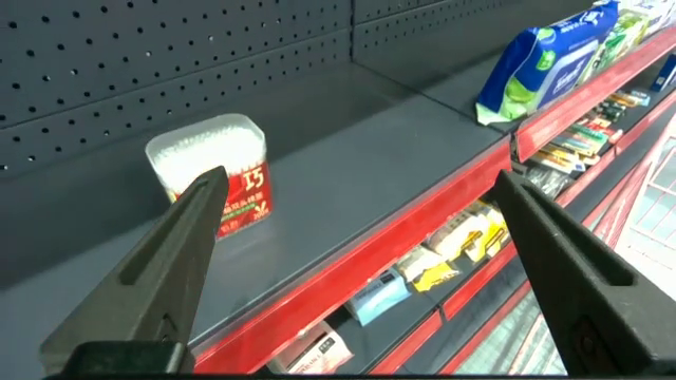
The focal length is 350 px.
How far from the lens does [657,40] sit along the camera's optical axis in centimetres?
66.4

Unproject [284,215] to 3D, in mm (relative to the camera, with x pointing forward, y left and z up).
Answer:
(339, 51, -19)

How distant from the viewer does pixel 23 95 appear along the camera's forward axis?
0.369 m

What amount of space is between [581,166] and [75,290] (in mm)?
1203

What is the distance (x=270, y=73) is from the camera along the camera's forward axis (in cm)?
53.0

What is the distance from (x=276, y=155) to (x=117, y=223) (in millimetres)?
176

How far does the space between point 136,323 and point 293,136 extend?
0.382m

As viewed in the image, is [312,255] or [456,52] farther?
[456,52]

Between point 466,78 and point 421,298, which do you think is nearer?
point 466,78

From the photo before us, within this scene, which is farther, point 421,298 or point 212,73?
point 421,298

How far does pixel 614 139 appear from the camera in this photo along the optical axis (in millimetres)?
1113

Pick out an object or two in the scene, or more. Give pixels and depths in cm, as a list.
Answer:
- shelf (401,126): 45.1 cm

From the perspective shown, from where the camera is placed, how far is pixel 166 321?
0.084 metres

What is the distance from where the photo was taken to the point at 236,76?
19.68 inches

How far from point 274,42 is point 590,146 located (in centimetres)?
103.5

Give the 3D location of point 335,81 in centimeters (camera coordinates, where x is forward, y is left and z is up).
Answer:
(55.3, 0.4, 18.2)

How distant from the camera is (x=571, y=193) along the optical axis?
0.963 metres

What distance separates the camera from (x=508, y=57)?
0.397 meters
